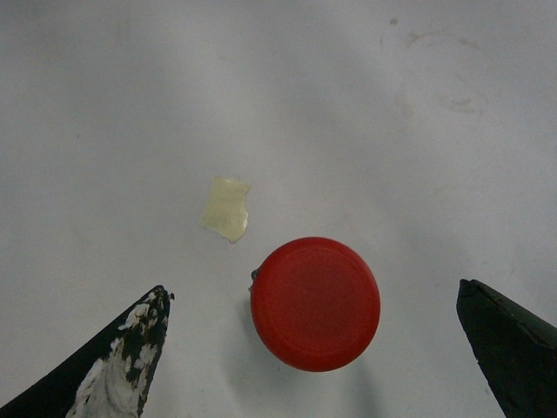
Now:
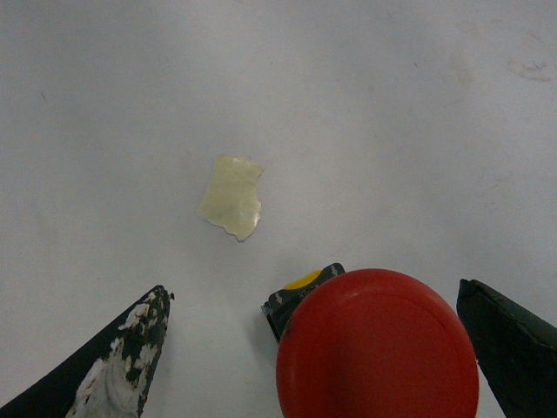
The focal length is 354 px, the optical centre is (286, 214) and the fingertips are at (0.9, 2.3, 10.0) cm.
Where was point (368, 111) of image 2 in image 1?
[331, 140]
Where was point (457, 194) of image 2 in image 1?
[403, 202]
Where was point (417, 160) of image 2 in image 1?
[371, 176]
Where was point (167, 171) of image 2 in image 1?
[174, 190]
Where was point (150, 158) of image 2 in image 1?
[161, 181]
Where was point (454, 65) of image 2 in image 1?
[399, 103]
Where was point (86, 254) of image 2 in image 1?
[111, 256]
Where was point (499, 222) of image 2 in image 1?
[438, 223]
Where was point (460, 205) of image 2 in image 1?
[406, 210]
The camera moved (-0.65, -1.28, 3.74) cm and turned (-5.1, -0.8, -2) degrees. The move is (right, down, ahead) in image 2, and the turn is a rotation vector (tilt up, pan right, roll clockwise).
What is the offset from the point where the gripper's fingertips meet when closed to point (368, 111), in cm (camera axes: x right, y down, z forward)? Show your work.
Same point in image 1: (331, 140)
Lens distortion: small
Corrected for the turn = (331, 140) rotated by (5.1, 0.8, 2) degrees = (340, 108)
Parallax in x = 340 - 368 = -28 px
Pixels from centre = 340 - 286 = 54 px
Depth = (focal length · move right - pixels from centre · move ahead) / parallax = (354 · (-0.65) - 54 · 3.74) / (-28) = (-230.1 - 201.96) / (-28) = -432.06 / (-28) = 15.4 cm
Right of the camera = (x - centre x) · depth / focal length = (368 - 286) · 15.4 / 354 = 3.6 cm
Down from the camera = (y - centre y) · depth / focal length = (111 - 214) · 15.4 / 354 = -4.5 cm
Offset = (right, down, depth) - fingertips = (3.6, -4.5, 15.4) - (0.9, 2.3, 10.0) = (2.7, -6.8, 5.4) cm
Between the fingers? no
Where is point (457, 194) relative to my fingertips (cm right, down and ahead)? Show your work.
Same point in image 1: (403, 202)
Lens distortion: small
Corrected for the turn = (403, 202) rotated by (5.1, 0.8, 2) degrees = (410, 174)
Parallax in x = 410 - 457 = -47 px
Pixels from centre = 410 - 286 = 124 px
Depth = (focal length · move right - pixels from centre · move ahead) / parallax = (354 · (-0.65) - 124 · 3.74) / (-47) = (-230.1 - 463.76) / (-47) = -693.86 / (-47) = 14.8 cm
Right of the camera = (x - centre x) · depth / focal length = (457 - 286) · 14.8 / 354 = 7.1 cm
Down from the camera = (y - centre y) · depth / focal length = (194 - 214) · 14.8 / 354 = -0.8 cm
Offset = (right, down, depth) - fingertips = (7.1, -0.8, 14.8) - (0.9, 2.3, 10.0) = (6.2, -3.1, 4.8) cm
Between the fingers? no
